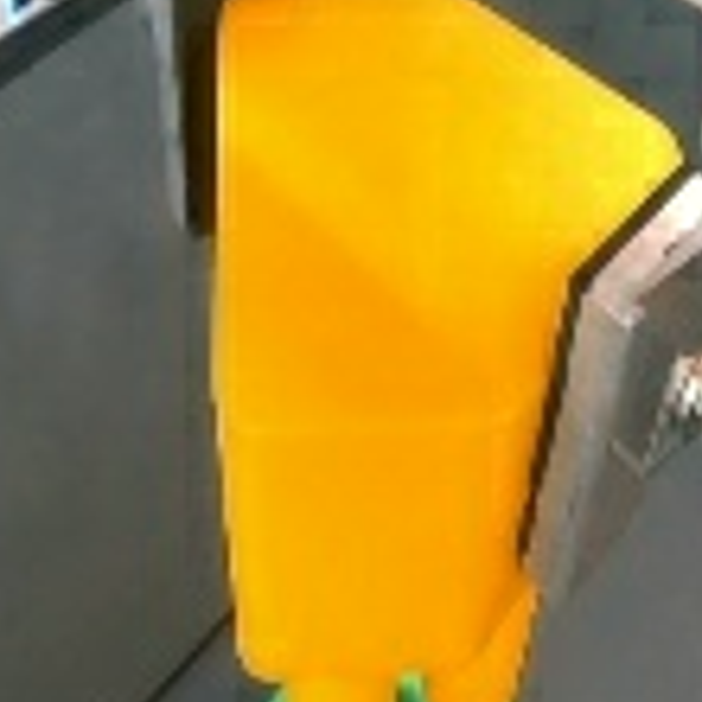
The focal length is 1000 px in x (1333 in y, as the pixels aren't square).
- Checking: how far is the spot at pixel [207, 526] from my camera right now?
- Depth: 47.7 cm.
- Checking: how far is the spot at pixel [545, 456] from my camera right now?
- Depth: 13.5 cm.
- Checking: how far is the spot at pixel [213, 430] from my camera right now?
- Depth: 48.3 cm.
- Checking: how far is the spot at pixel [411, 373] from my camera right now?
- Depth: 12.5 cm.
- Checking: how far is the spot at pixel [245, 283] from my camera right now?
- Depth: 13.3 cm.
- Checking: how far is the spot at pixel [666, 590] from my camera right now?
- Depth: 49.9 cm.
